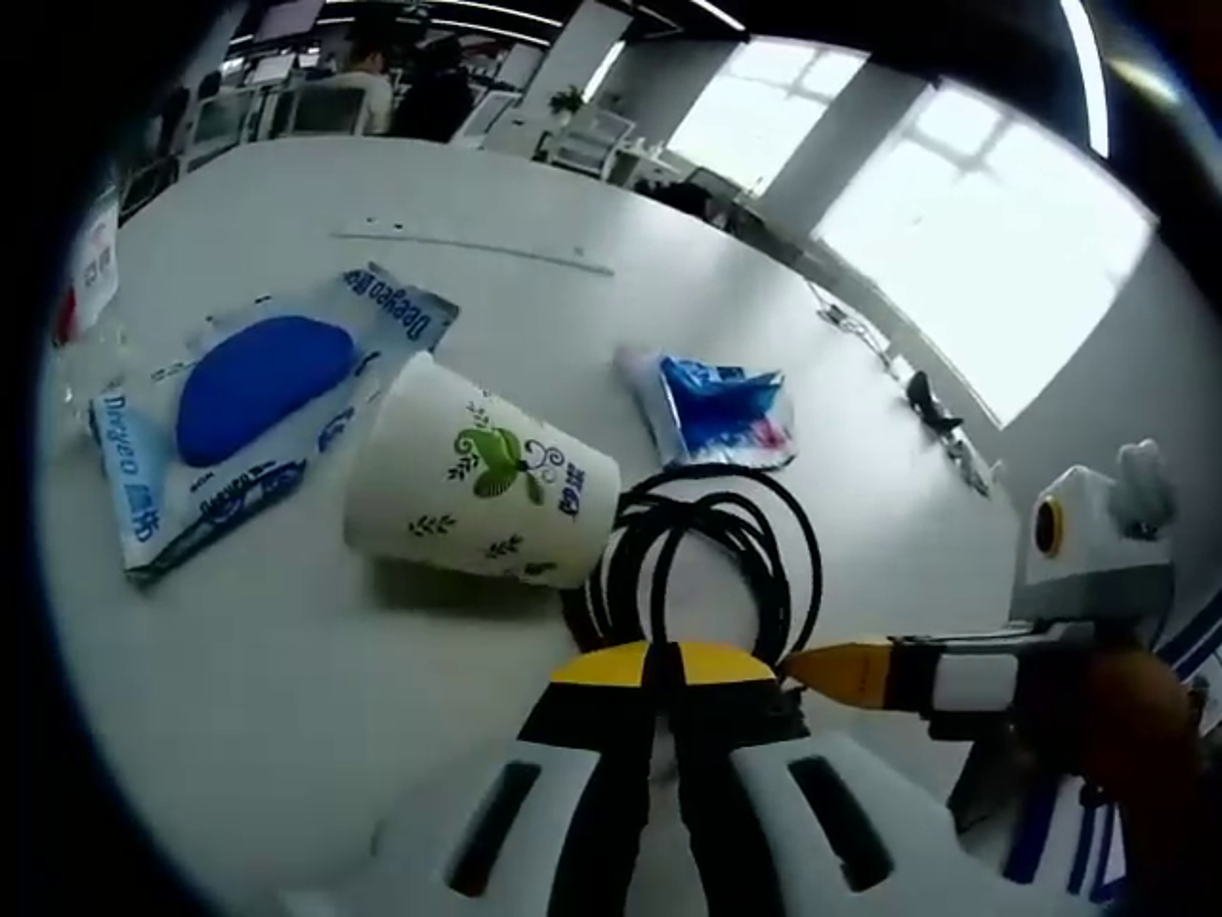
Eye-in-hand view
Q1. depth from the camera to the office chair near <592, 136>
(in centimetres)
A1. Around 219.5 cm.

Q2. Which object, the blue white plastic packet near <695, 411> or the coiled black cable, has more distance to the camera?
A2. That's the blue white plastic packet.

